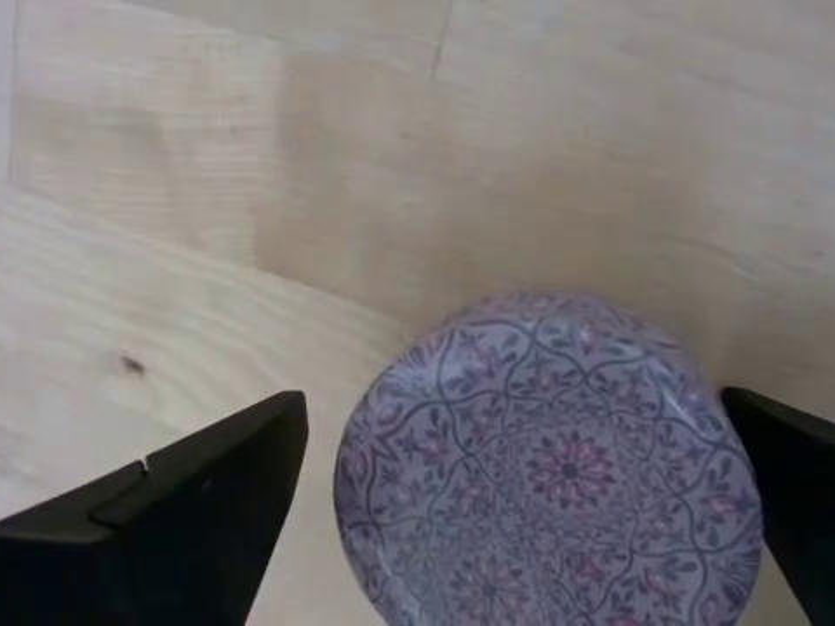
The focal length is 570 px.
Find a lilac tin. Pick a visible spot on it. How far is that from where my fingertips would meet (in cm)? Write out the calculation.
Where the fingertips would meet: at (509, 412), depth ~ 10.9 cm
Lilac tin: at (548, 459), depth ~ 7.8 cm
Ahead = object depth - fingertip depth = 7.8 - 10.9 = -3.1 cm
Right of the fingertips ~ 0.2 cm
Down from the fingertips ~ 0.1 cm
Total distance = sqrt(ahead**2 + right**2 + down**2) = sqrt((-3.1)**2 + 0.2**2 + 0.1**2) = 3.1 cm
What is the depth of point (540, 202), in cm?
11.3
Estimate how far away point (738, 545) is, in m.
0.076
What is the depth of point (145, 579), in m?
0.063
